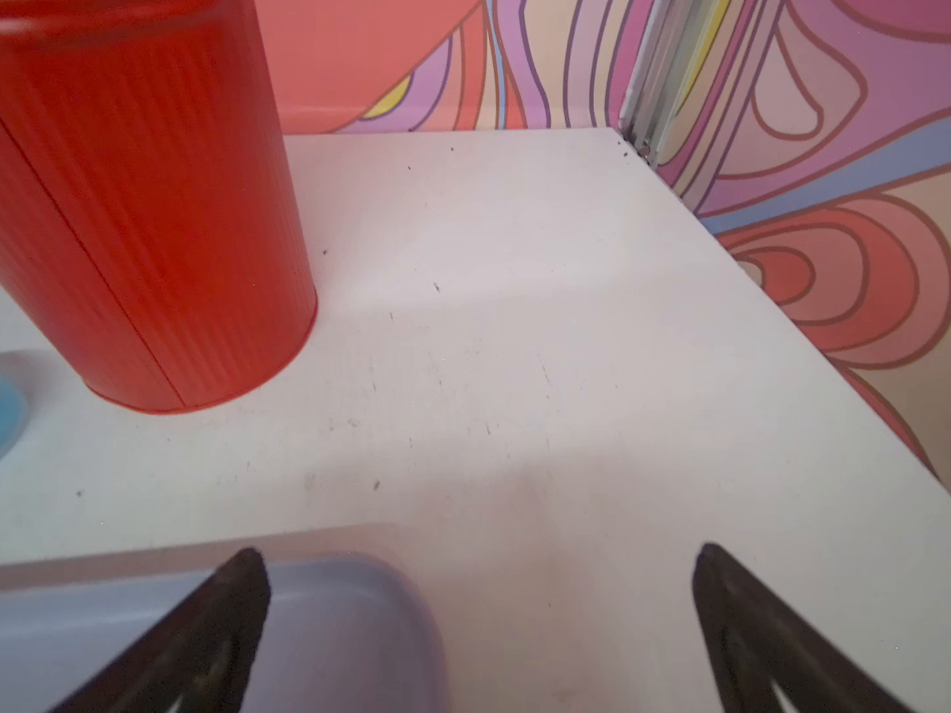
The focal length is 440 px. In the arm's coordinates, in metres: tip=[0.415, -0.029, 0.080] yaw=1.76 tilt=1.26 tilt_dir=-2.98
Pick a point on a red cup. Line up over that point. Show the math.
Red cup: at (99, 164)
Where the gripper would land: (465, 649)
Error right in the image ≈ -0.114 m
Error up in the image ≈ 0.084 m
Image right, in the arm's axes = (cos(yaw), sin(yaw)) = (cos(1.76), sin(1.76)) = (-0.188, 0.982)
Image up, in the arm's axes = (-sin(yaw), cos(yaw)) = (-0.982, -0.188)
Move = error right × image right + error up × image up = -0.114 × (-0.188, 0.982) + 0.084 × (-0.982, -0.188) = (-0.061, -0.128) m
Goal = tip + move = (0.415, -0.029) + (-0.061, -0.128) = (0.354, -0.157) m
Length of the move = √((-0.061)² + (-0.128)²) = 0.142 m
Lined up to begin with (within 0.02 m)? 0.142 ≥ 0.02, so no
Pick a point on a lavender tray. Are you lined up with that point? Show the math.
Lavender tray: at (80, 622)
Where the gripper would land: (465, 649)
Error right in the image ≈ -0.122 m
Error up in the image ≈ 0.004 m
Image right, in the arm's axes = (cos(yaw), sin(yaw)) = (cos(1.76), sin(1.76)) = (-0.188, 0.982)
Image up, in the arm's axes = (-sin(yaw), cos(yaw)) = (-0.982, -0.188)
Move = error right × image right + error up × image up = -0.122 × (-0.188, 0.982) + 0.004 × (-0.982, -0.188) = (0.019, -0.121) m
Goal = tip + move = (0.415, -0.029) + (0.019, -0.121) = (0.434, -0.150) m
Length of the move = √(0.019² + (-0.121)²) = 0.122 m
Lined up (within 0.02 m)? 0.122 ≥ 0.02, so no
